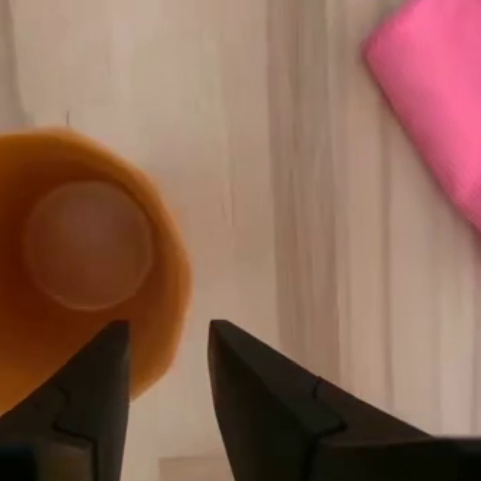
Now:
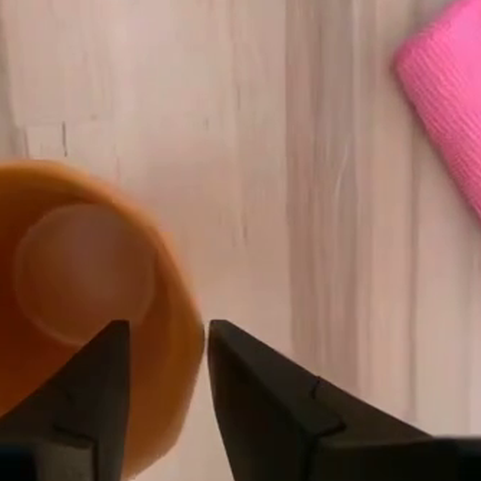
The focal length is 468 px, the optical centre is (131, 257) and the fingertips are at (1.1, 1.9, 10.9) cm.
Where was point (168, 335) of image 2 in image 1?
[163, 296]
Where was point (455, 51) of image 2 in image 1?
[416, 38]
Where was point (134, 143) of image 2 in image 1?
[134, 129]
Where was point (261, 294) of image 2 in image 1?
[249, 266]
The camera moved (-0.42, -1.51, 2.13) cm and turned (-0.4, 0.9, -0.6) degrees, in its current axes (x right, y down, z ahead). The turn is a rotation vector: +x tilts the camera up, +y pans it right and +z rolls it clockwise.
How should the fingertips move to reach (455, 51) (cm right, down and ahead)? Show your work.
In image 1: (416, 38)
Lens distortion: small
Corrected for the turn = (416, 38) rotated by (0.4, -0.9, 0.6) degrees = (409, 39)
Disparity in x = 409 - 455 = -46 px
Pixels from centre = 409 - 131 = 278 px
Depth = (focal length * move right - pixels from centre * move ahead) / disparity = (468 * (-0.42) - 278 * 2.13) / (-46) = (-196.56 - 592.14) / (-46) = -788.7 / (-46) = 17.1 cm
Right of the camera: about 12.0 cm
Down from the camera: about -7.7 cm
Offset = (right, down, depth) - fingertips = (12.0, -7.7, 17.1) - (1.1, 1.9, 10.9) = (10.9, -9.6, 6.2) cm
Between the fingers? no
